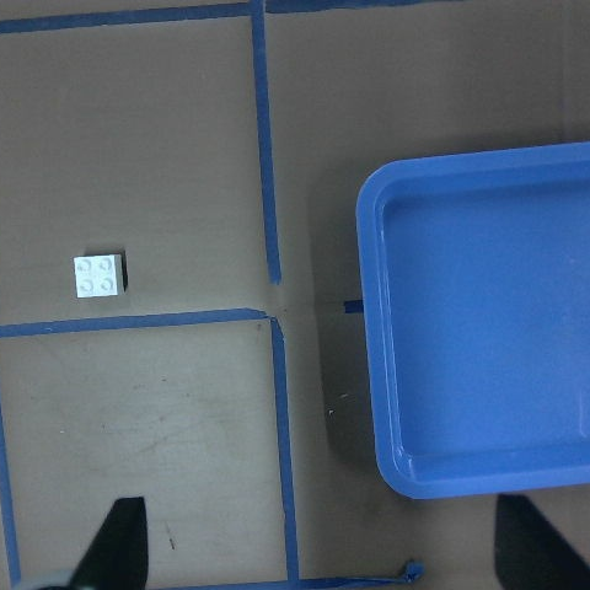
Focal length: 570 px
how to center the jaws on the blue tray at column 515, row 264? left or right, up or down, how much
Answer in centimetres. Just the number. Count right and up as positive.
+17.9, +4.9
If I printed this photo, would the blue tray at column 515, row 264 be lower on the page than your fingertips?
no
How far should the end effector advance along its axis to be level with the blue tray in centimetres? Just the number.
31.7
